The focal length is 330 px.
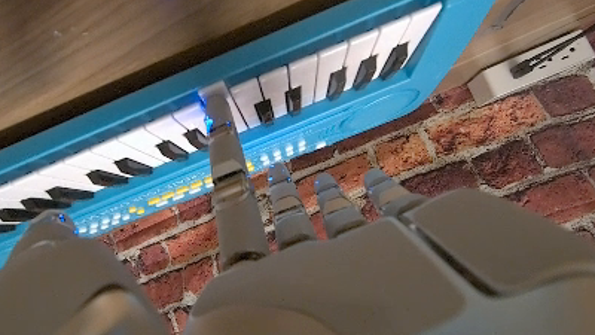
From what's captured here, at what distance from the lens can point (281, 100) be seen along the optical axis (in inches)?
8.15

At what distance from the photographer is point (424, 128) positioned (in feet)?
2.008

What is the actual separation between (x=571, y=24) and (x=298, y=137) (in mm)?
469

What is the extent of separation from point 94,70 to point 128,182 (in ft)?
0.309

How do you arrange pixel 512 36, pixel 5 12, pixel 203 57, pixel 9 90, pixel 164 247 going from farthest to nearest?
pixel 164 247
pixel 512 36
pixel 203 57
pixel 9 90
pixel 5 12

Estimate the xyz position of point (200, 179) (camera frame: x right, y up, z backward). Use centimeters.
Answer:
(-7.8, -0.8, -25.2)

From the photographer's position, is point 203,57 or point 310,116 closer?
point 203,57

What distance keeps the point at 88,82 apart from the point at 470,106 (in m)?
0.603

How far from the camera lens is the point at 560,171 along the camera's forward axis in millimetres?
573

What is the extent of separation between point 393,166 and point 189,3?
0.517 meters

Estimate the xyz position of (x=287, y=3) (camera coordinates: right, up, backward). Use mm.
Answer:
(-6, 79, -172)

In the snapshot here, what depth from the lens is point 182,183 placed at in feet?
0.814

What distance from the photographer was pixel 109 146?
6.95 inches

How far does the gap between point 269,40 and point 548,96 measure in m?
0.598

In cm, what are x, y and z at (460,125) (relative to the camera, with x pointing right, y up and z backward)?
(26.7, 6.6, -60.4)

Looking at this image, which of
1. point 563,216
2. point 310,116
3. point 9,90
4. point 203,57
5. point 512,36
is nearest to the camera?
point 9,90

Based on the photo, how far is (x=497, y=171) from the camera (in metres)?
0.582

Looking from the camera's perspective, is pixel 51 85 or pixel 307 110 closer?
pixel 51 85

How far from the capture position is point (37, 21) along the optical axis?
4.39 inches

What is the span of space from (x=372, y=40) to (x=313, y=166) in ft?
1.527

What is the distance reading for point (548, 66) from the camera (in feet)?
1.762

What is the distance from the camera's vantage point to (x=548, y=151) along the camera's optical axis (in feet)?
1.907
